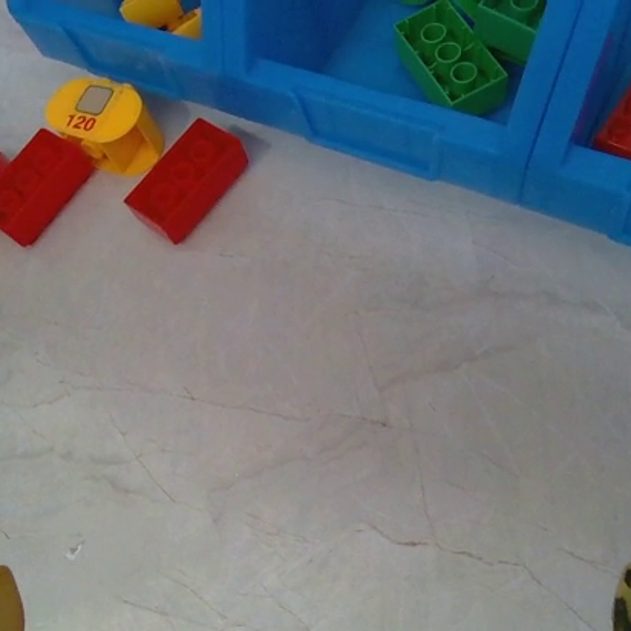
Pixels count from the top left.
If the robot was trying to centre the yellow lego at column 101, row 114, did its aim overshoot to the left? no
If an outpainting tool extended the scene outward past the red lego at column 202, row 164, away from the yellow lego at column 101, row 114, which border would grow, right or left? right
